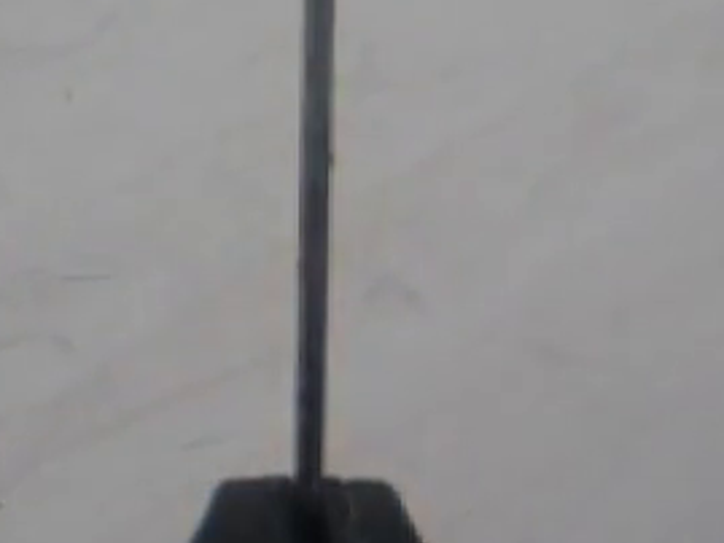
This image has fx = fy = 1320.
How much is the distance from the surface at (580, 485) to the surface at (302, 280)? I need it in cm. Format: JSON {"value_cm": 5.7}
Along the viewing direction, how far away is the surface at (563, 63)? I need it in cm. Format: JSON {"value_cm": 22.0}
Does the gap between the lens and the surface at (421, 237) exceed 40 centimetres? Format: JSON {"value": false}
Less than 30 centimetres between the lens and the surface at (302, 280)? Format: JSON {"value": true}
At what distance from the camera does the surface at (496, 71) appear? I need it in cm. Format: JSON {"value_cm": 22.0}
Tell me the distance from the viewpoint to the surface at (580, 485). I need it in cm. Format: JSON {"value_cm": 22.2}
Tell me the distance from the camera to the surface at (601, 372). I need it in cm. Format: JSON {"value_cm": 22.2}
